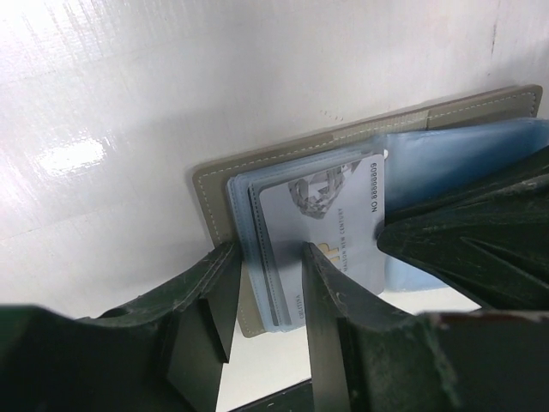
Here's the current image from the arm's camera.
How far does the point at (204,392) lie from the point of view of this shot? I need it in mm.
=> 90 millimetres
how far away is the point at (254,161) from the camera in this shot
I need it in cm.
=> 13.2 centimetres
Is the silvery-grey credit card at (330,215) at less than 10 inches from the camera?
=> Yes
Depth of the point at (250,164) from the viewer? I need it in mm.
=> 132 millimetres
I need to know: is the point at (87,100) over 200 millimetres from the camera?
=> No
